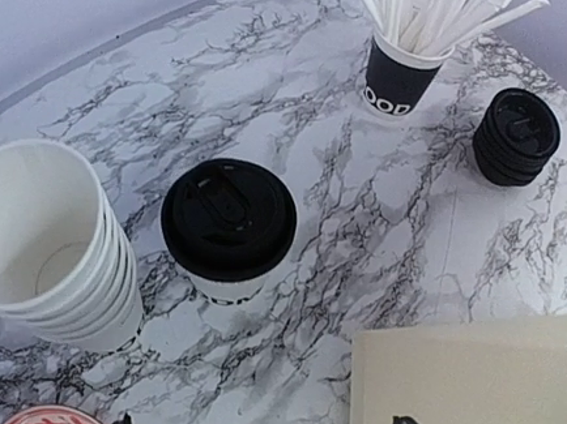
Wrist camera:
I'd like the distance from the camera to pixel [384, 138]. 48.0 cm
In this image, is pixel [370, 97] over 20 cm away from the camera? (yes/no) Yes
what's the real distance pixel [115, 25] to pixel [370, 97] 34.3 cm
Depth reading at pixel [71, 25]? 46.9 cm
